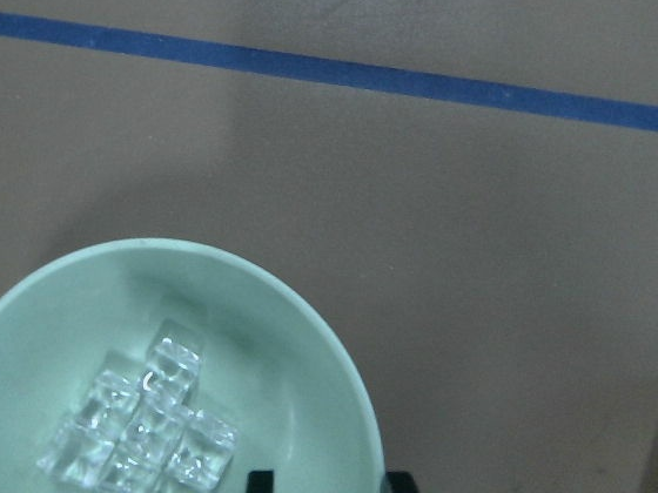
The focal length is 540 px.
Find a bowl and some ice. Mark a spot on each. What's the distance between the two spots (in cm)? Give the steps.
Bowl: at (280, 376), depth ≈ 20.6 cm
Ice: at (200, 460), depth ≈ 20.5 cm
Difference across the image ≈ 4.4 cm
Depth difference = 20.6 - 20.5 = 0.1 cm
Distance = √(difference across the image² + depth difference²) = √(4.4² + 0.1²) = 4.4 cm
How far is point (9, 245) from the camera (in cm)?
22.0
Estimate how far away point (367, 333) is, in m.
0.212
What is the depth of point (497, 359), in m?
0.209
